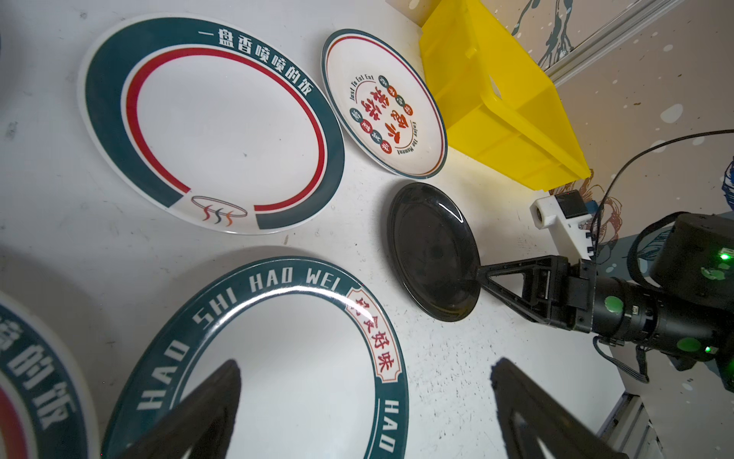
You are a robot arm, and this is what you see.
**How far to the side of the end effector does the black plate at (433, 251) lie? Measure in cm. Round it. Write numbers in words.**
eight centimetres right

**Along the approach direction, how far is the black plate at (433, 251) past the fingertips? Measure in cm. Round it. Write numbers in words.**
twenty centimetres

